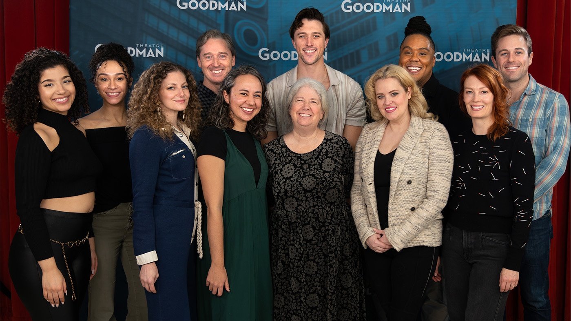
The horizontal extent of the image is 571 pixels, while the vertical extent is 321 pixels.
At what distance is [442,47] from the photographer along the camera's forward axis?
359cm

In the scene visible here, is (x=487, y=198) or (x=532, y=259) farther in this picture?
(x=532, y=259)

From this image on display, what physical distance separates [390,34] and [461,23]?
0.58 meters

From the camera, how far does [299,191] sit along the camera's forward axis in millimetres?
2412

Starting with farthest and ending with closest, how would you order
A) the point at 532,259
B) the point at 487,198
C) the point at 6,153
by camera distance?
1. the point at 6,153
2. the point at 532,259
3. the point at 487,198

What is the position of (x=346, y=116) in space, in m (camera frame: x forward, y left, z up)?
(3.10, -0.43, 0.31)

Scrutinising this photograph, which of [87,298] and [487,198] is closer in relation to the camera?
[487,198]

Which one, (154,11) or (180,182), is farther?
(154,11)

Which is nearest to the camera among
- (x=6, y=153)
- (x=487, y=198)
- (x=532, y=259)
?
(x=487, y=198)

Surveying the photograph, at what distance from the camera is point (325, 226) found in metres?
2.41

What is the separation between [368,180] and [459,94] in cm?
70

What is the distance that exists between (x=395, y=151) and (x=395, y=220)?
0.37 meters

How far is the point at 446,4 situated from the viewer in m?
3.56

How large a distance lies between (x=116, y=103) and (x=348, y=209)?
1.61 metres

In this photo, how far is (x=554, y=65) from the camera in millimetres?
3404

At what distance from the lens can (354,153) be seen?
261 cm

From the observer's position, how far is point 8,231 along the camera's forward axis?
3.47 metres

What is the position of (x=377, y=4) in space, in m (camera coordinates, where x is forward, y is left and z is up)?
(3.60, -0.77, 1.29)

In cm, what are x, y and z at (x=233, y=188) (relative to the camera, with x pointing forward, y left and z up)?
(233, 28, -15)

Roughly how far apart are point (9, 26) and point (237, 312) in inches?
112

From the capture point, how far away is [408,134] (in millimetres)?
2342

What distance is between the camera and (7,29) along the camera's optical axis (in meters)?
3.34

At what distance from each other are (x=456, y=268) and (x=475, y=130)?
0.73m
